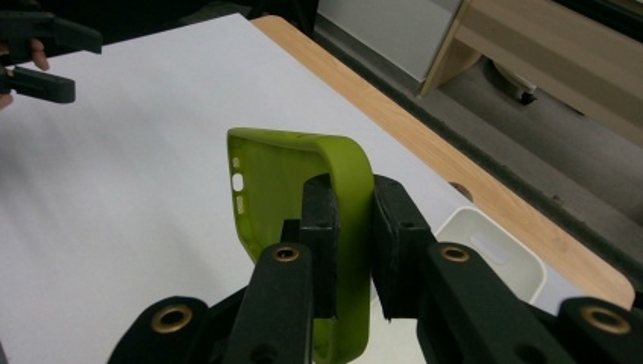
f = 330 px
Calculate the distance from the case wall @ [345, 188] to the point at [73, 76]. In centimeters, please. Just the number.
56.1
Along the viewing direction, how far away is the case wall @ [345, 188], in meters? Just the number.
0.090
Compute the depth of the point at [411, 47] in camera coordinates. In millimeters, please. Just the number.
1543
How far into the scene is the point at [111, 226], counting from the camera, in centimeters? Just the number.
35.6
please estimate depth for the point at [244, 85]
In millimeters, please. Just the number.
536
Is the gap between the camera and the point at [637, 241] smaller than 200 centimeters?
yes
